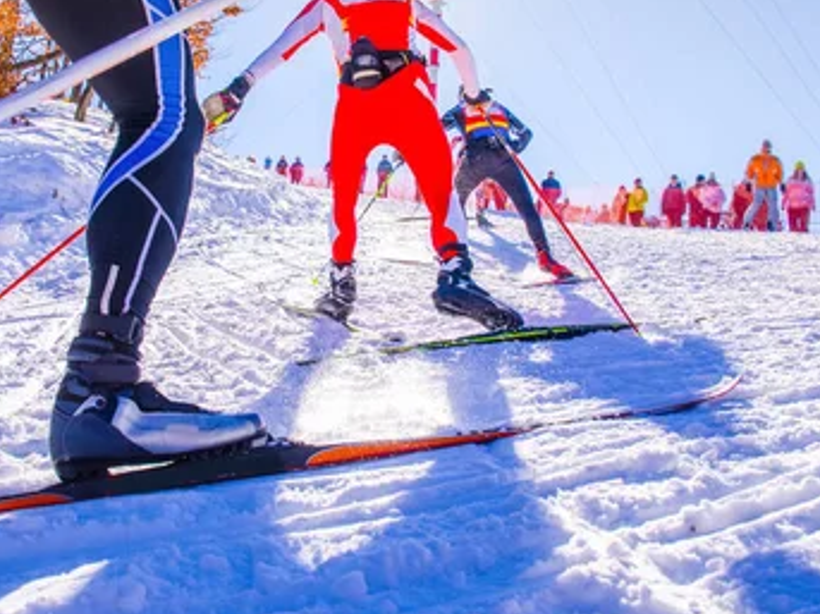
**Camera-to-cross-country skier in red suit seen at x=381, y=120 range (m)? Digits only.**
3.16

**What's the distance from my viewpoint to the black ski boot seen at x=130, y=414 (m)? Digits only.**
1.34

